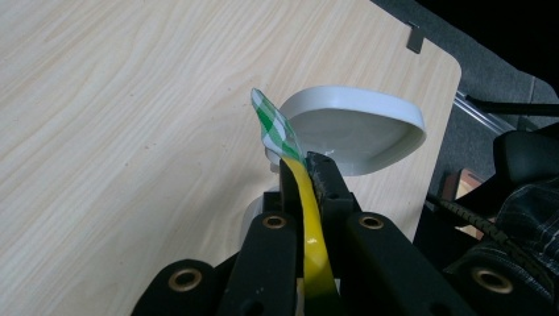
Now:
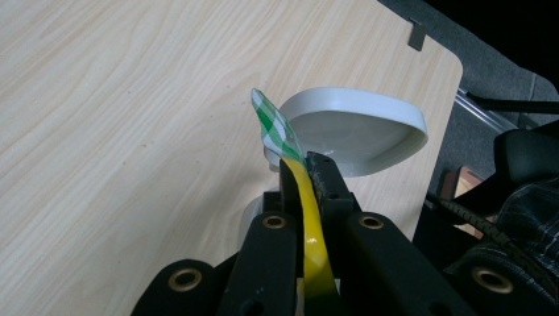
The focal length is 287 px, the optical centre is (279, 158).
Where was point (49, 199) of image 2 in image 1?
[52, 200]
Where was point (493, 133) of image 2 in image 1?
[493, 135]
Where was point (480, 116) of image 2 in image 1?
[480, 119]
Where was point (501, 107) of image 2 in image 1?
[501, 110]
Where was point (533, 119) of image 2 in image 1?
[533, 121]
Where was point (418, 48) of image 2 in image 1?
[417, 50]
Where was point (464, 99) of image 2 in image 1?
[463, 102]
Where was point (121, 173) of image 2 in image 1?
[124, 174]
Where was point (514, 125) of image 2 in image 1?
[513, 127]
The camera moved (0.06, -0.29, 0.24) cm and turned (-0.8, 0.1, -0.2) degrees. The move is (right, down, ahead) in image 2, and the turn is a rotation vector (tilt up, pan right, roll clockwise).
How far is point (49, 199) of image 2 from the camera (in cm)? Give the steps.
Same point in image 1: (52, 200)
Lens distortion: small
Corrected for the turn = (52, 200) rotated by (0.8, -0.1, 0.2) degrees = (51, 195)
Parallax in y = 195 - 199 = -4 px, too small to triangulate
Estimated depth: about 23.1 cm
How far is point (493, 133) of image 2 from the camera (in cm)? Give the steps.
Same point in image 1: (493, 135)
Lens distortion: small
Corrected for the turn = (493, 135) rotated by (0.8, -0.1, 0.2) degrees = (493, 132)
Parallax in y = 132 - 133 = -1 px, too small to triangulate
Estimated depth: about 124.8 cm
